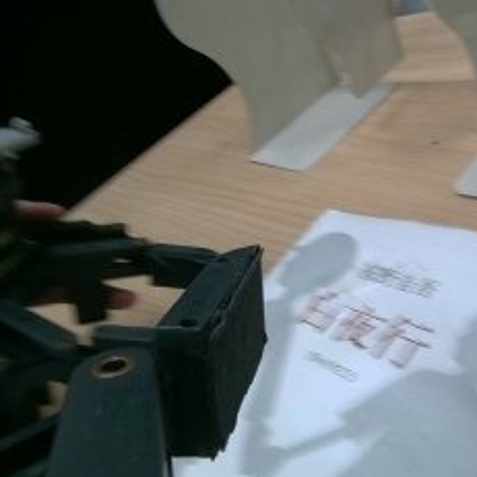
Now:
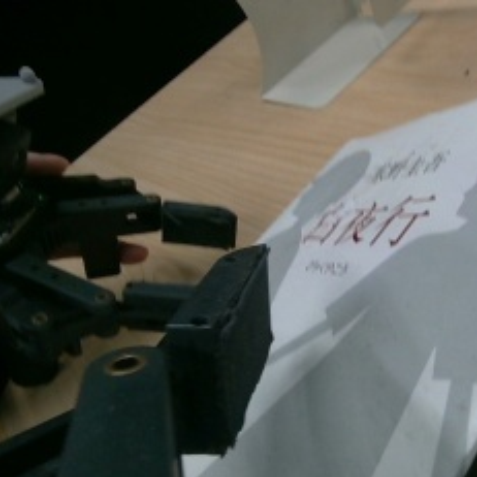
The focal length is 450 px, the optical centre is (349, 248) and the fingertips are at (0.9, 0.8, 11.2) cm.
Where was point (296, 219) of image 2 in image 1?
[284, 291]
